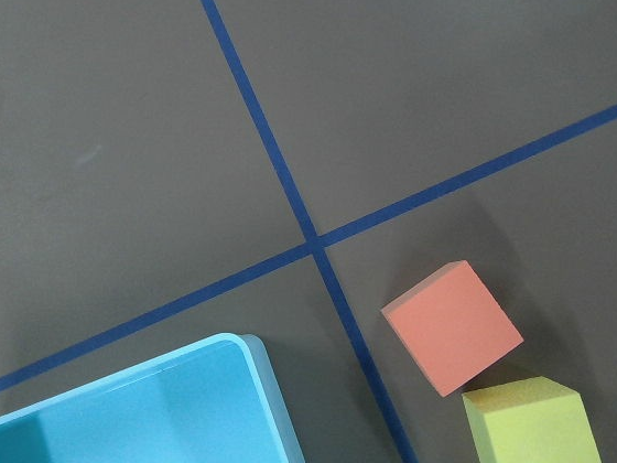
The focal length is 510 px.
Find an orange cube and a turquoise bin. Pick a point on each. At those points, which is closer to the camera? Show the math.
Orange cube: at (447, 320), depth ≈ 32.7 cm
Turquoise bin: at (203, 402), depth ≈ 38.7 cm
Depths: 32.7 < 38.7
Closer to the camera: orange cube
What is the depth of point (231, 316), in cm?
39.7
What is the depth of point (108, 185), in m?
0.419
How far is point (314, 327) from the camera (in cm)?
39.1
